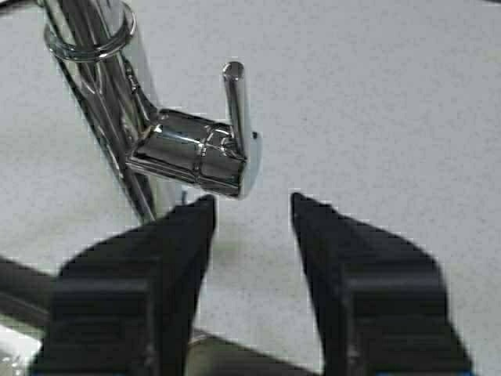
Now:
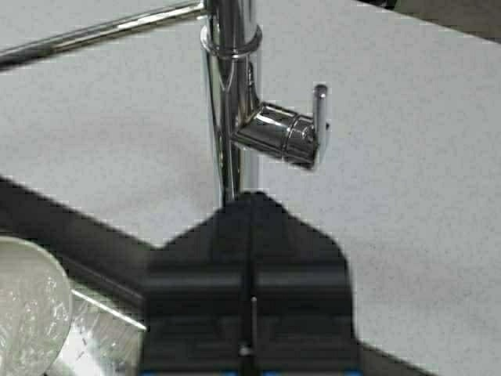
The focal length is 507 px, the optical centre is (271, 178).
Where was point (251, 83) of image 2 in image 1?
[136, 87]
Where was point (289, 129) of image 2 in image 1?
[201, 145]
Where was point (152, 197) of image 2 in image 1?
[69, 221]
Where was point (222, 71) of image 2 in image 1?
[88, 78]
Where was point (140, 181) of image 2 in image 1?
[53, 203]
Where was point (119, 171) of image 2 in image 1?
[27, 193]
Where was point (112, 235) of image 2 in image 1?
[23, 274]
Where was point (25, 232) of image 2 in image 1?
out of view
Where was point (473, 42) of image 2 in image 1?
out of view
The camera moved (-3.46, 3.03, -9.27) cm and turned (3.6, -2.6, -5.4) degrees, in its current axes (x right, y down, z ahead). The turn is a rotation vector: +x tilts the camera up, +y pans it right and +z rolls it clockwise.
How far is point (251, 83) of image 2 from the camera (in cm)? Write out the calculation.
Same point in image 1: (136, 87)
Lens distortion: small
With the camera's turn undone = (136, 87) rotated by (-3.6, 2.6, 5.4) degrees = (169, 109)
Shift in x = 169 - 251 = -82 px
Pixels from centre = 169 - 271 = -102 px
Depth = (focal length * move right - pixels from centre * move ahead) / shift = (507 * (-3.46) - (-102) * (-9.27)) / (-82) = (-1754.22 - 945.54) / (-82) = -2699.76 / (-82) = 32.9 cm
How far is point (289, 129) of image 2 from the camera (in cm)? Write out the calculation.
Same point in image 1: (201, 145)
Lens distortion: small
With the camera's turn undone = (201, 145) rotated by (-3.6, 2.6, 5.4) degrees = (226, 172)
Shift in x = 226 - 289 = -63 px
Pixels from centre = 226 - 271 = -45 px
Depth = (focal length * move right - pixels from centre * move ahead) / shift = (507 * (-3.46) - (-45) * (-9.27)) / (-63) = (-1754.22 - 417.15) / (-63) = -2171.37 / (-63) = 34.5 cm
